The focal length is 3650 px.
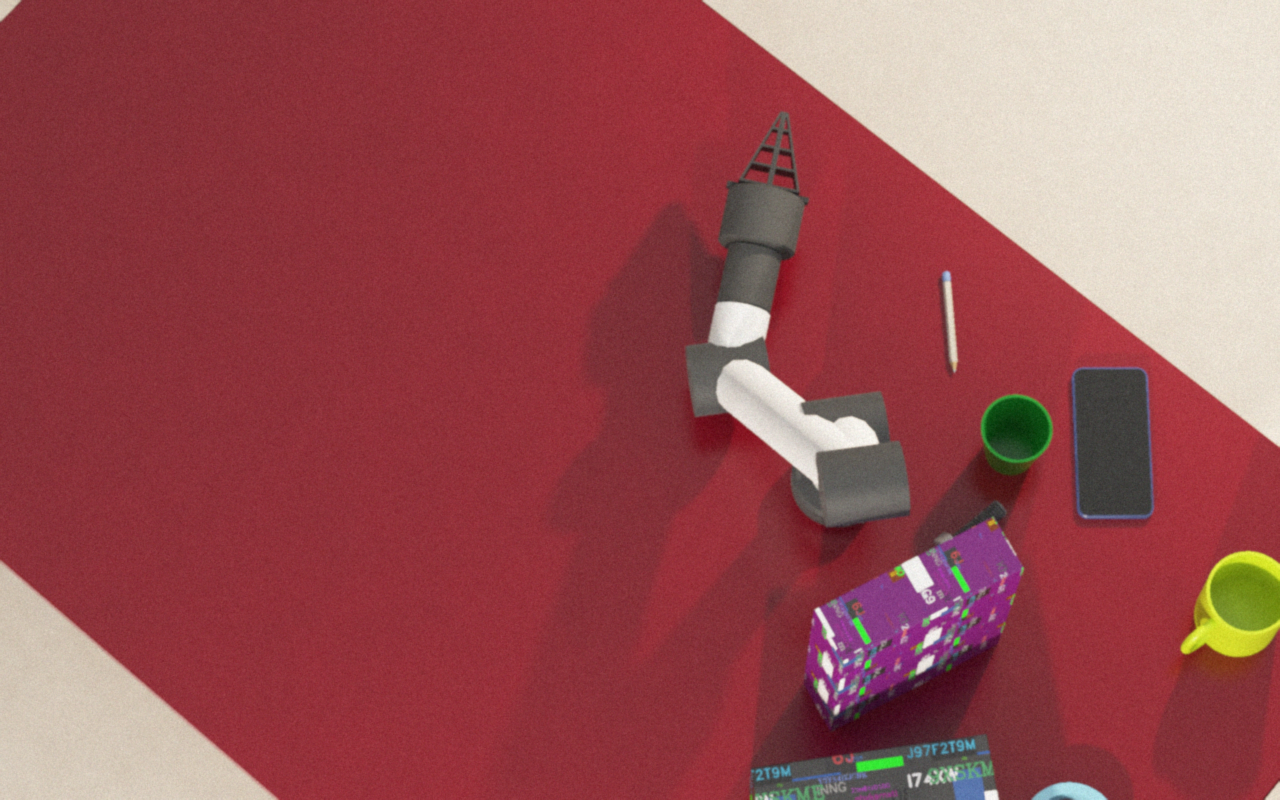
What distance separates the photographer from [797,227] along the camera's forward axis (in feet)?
12.188

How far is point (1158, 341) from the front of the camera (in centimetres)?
456.6

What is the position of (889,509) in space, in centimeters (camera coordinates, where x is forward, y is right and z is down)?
(343.5, 23.5, 10.3)

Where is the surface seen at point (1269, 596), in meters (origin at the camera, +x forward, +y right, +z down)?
(3.682, 0.635, 0.198)

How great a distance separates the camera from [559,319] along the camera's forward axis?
3.785 metres

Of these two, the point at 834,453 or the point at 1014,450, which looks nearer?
the point at 834,453

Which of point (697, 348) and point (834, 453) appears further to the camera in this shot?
point (697, 348)

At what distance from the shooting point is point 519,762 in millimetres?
3638

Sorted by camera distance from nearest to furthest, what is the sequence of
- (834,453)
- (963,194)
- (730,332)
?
1. (834,453)
2. (730,332)
3. (963,194)

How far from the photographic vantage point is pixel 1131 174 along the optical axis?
15.212ft

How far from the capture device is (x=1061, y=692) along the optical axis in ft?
11.995

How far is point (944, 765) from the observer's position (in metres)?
3.533

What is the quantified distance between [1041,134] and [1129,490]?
1.035 m

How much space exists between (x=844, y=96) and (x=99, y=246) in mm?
1214

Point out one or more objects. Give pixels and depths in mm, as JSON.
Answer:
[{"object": "mug", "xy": [1238, 606], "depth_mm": 3678}, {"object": "box", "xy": [911, 623], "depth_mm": 3388}]

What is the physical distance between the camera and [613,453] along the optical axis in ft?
12.266

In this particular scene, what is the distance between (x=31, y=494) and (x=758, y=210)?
797 mm

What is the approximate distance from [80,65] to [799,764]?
108.7cm
